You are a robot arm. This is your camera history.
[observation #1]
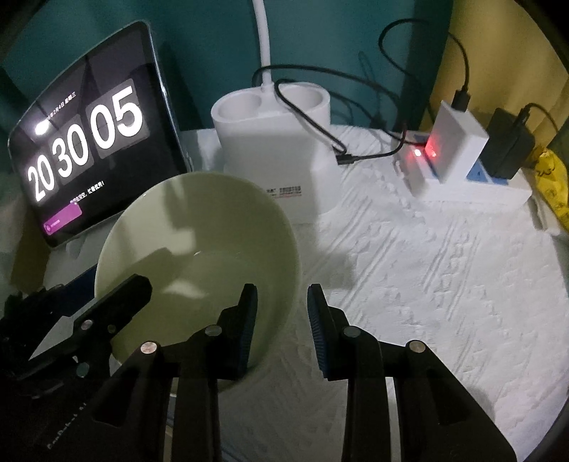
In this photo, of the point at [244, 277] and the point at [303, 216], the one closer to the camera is the point at [244, 277].
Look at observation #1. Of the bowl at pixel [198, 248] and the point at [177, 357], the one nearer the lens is the point at [177, 357].
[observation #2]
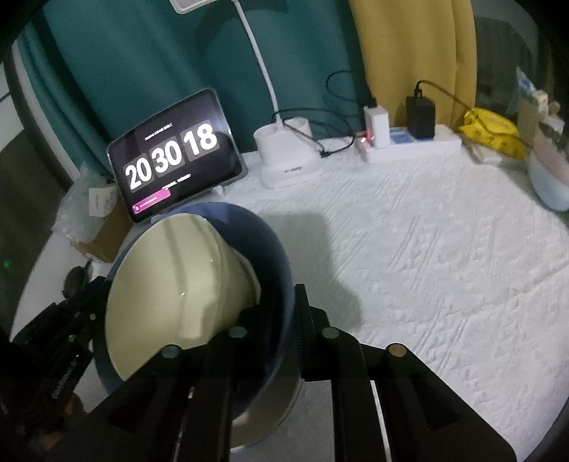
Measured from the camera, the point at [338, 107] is 33.9 cm away.
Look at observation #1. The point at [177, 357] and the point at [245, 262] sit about 8.6 cm from each other.
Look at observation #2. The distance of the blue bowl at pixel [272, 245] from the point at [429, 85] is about 37.7 cm.
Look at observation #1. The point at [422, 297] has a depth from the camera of 13.1 cm.
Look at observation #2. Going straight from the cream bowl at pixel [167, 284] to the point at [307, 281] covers 13.3 cm.
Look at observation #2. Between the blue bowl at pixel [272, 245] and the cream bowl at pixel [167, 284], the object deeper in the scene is the cream bowl.
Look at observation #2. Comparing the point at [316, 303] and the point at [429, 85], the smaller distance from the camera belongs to the point at [316, 303].
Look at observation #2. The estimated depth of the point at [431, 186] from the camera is 24.6 cm.
